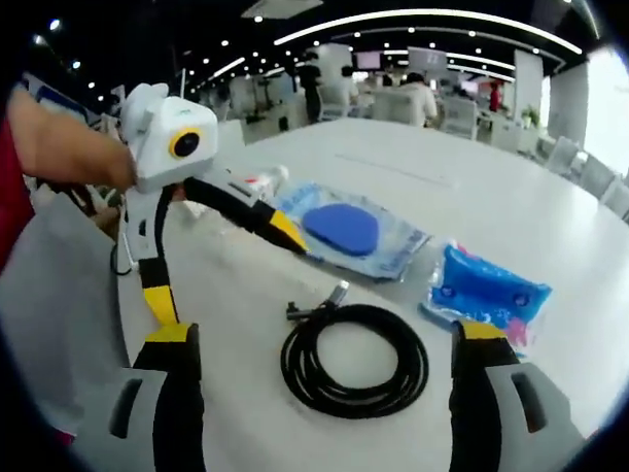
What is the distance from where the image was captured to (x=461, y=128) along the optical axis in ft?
6.859

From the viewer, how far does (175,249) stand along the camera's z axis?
0.303m

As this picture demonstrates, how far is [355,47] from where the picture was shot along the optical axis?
3.657 m

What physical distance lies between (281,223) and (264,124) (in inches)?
204.11

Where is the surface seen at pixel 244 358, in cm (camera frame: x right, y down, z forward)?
(-6.3, 10.9, 16.6)

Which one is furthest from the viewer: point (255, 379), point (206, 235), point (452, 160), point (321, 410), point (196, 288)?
point (452, 160)

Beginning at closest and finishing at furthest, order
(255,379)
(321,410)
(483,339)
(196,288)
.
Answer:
(483,339) → (321,410) → (255,379) → (196,288)

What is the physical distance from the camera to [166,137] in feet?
0.378

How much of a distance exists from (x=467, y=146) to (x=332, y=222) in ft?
2.333

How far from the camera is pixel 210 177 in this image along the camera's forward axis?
18.4cm

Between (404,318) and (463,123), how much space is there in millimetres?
3002

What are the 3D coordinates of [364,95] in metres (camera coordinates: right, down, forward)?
(0.813, -2.314, 3.000)

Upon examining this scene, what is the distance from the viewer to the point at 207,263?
0.271 metres

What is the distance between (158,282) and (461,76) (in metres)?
5.894

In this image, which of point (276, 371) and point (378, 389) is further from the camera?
point (276, 371)

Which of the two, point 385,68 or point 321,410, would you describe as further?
point 385,68

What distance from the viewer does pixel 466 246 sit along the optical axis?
24.1 centimetres

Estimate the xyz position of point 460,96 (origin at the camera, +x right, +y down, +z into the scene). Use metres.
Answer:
(3.391, -3.259, 3.475)

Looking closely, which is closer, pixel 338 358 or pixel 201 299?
pixel 338 358

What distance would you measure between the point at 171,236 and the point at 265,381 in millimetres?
311

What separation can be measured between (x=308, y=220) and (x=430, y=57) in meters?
3.378

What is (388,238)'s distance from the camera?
0.847ft

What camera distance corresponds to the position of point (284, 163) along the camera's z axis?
555 millimetres
